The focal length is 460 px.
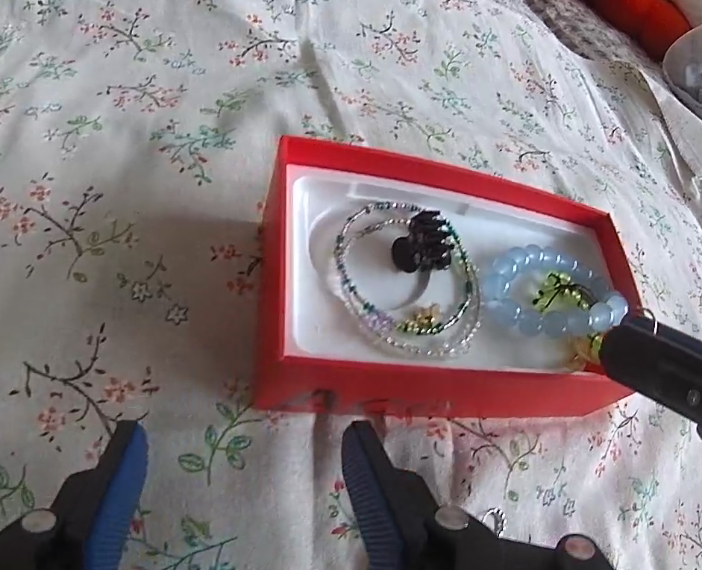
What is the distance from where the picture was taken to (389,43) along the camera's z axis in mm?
351

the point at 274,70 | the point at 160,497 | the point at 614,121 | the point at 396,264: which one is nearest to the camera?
the point at 160,497

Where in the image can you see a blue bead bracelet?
(545,295)

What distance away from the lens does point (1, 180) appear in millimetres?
180

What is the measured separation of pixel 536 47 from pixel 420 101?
0.664 feet

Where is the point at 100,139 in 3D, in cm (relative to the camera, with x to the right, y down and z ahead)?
(-13.2, -8.3, 21.5)

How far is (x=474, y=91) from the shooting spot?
14.39 inches

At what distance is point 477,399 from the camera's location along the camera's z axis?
0.569ft

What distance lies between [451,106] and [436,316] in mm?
225

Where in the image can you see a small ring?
(497, 521)

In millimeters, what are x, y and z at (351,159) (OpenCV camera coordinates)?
(1, -51, 183)

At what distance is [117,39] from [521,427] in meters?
0.36

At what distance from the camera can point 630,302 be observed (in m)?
0.20

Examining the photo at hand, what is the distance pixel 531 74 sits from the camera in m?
0.40

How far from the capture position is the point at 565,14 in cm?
56.8

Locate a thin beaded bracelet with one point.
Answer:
[353,303]

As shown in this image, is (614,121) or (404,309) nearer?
(404,309)

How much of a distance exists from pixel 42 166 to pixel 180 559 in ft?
0.66

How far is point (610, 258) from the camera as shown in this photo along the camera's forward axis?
21.6cm

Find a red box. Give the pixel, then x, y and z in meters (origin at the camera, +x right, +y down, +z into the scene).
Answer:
[410,386], at (0.021, 0.033, 0.150)

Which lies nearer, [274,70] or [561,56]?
[274,70]
